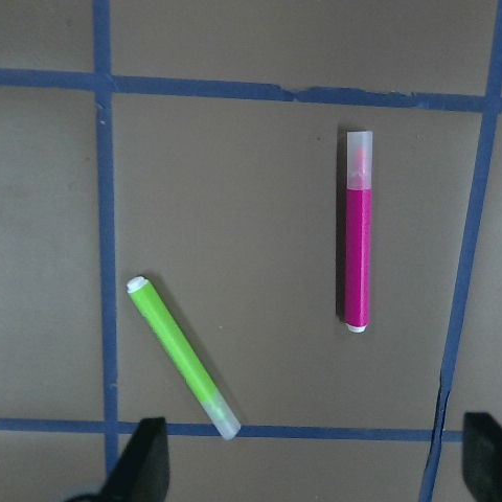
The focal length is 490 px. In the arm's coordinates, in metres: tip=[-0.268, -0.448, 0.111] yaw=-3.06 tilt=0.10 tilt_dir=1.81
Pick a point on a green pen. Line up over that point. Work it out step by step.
Green pen: pixel (144, 297)
Where the gripper would land: (288, 277)
Error right in the picture ~ -0.098 m
Error up in the picture ~ -0.009 m
Picture right, in the arm's axes = (cos(yaw), sin(yaw)) = (cos(-3.06), sin(-3.06)) = (-0.997, -0.082)
Picture up, in the arm's axes = (-sin(yaw), cos(yaw)) = (0.082, -0.997)
Move = error right * picture right + error up * picture up = -0.098 * (-0.997, -0.082) + (-0.009) * (0.082, -0.997) = (0.097, 0.017) m
Goal = tip + move = (-0.268, -0.448) + (0.097, 0.017) = (-0.171, -0.431) m
Length of the move = sqrt(0.097**2 + 0.017**2) = 0.098 m
Lined up before the move (within 0.02 m)? 0.098 >= 0.02, so no
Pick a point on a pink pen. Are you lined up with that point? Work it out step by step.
Pink pen: pixel (359, 152)
Where the gripper would land: (288, 277)
Error right in the picture ~ 0.048 m
Error up in the picture ~ 0.084 m
Picture right, in the arm's axes = (cos(yaw), sin(yaw)) = (cos(-3.06), sin(-3.06)) = (-0.997, -0.082)
Picture up, in the arm's axes = (-sin(yaw), cos(yaw)) = (0.082, -0.997)
Move = error right * picture right + error up * picture up = 0.048 * (-0.997, -0.082) + 0.084 * (0.082, -0.997) = (-0.041, -0.088) m
Goal = tip + move = (-0.268, -0.448) + (-0.041, -0.088) = (-0.309, -0.536) m
Length of the move = sqrt((-0.041)**2 + (-0.088)**2) = 0.097 m
Lined up (within 0.02 m)? 0.097 >= 0.02, so no
